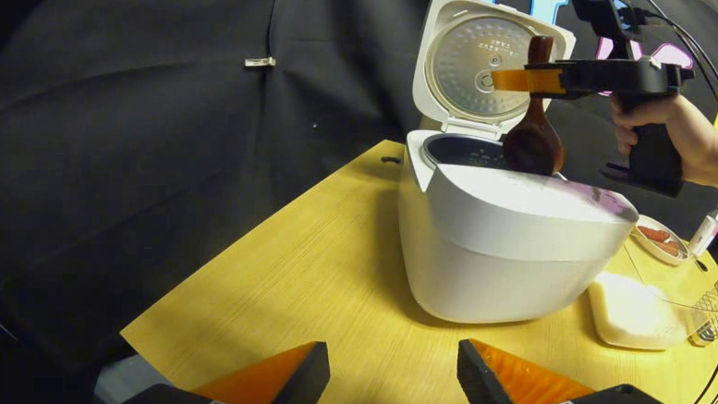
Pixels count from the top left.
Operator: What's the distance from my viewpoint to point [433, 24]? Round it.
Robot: Depth: 34 cm.
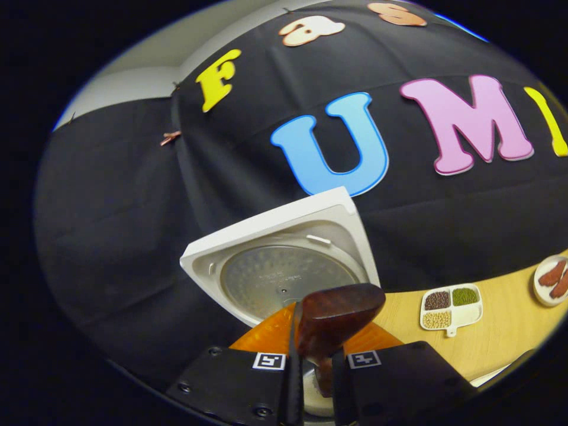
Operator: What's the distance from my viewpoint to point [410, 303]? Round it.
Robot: Depth: 37 cm.
